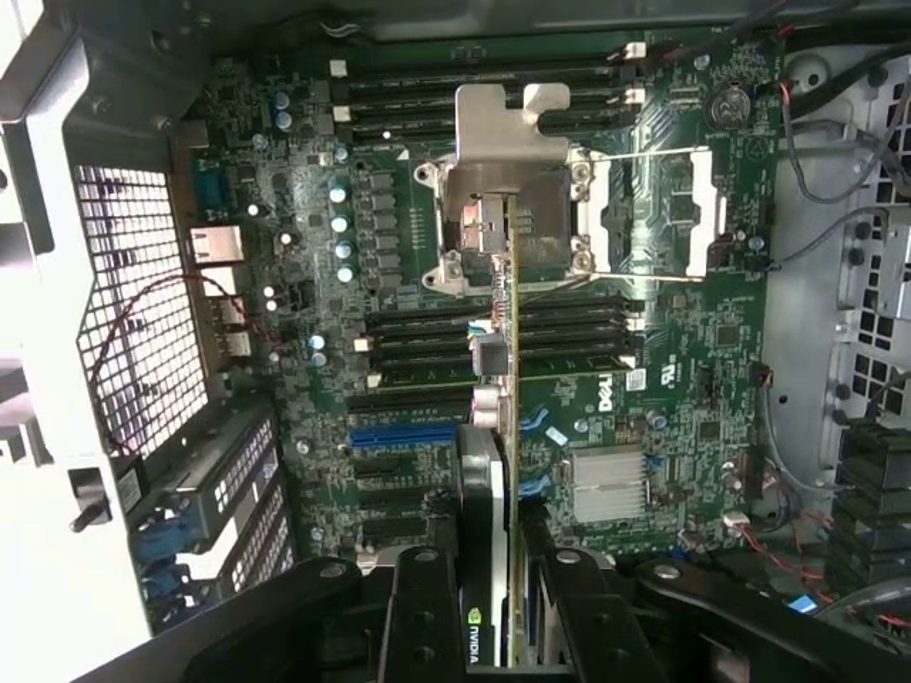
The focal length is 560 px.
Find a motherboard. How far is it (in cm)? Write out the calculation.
Location: (641, 235)
Edge pixels: (243, 297), (765, 289)
Span in pixels = sqrt((765 - 243)^2 + (297 - 289)^2) = 522 px
Physical span ≈ 29.2 cm
Distance from the camera = focal length * physical span / span in pixels = 560 * 29.2 / 522 = 31.3 cm
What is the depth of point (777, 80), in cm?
27.9
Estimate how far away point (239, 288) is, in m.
0.284
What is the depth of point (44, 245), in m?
0.166
